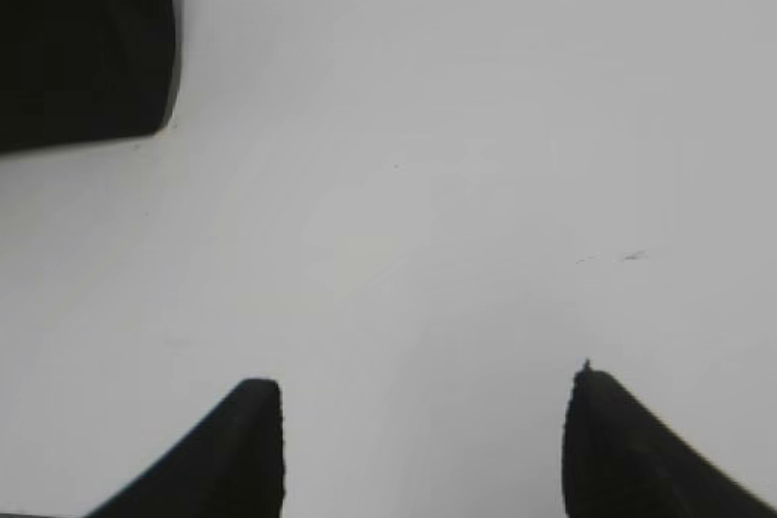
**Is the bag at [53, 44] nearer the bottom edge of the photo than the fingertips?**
No.

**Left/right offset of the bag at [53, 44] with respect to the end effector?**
The TCP must translate sideways to align with the bag at [53, 44], by 0.183 meters left.

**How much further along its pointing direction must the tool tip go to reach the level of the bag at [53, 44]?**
Along where the gripper points, the separation between its tips and the bag at [53, 44] is 0.300 meters.

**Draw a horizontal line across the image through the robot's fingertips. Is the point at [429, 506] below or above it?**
The point at [429, 506] appears below the robot's fingertips in the image.

